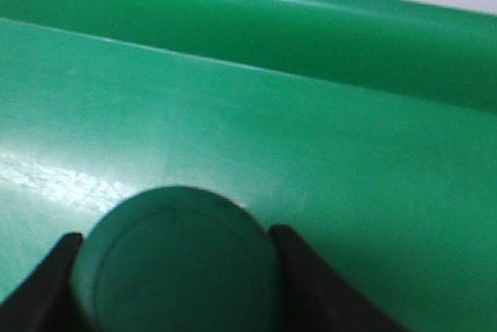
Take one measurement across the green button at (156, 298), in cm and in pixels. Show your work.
True size ≈ 3.4 cm
Edge pixels: (74, 298), (280, 298)
Size in the image = 280 - 74 = 206 px
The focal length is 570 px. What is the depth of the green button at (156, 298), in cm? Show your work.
Distance from the camera = focal length * true size / size in the image = 570 * 3.4 / 206 = 9.4 cm
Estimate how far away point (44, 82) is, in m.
0.195
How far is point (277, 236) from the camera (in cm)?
10.8
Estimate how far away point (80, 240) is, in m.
0.110
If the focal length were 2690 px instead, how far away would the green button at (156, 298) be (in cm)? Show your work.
Distance from the camera = focal length * true size / size in the image = 2690 * 3.4 / 206 = 44.4 cm
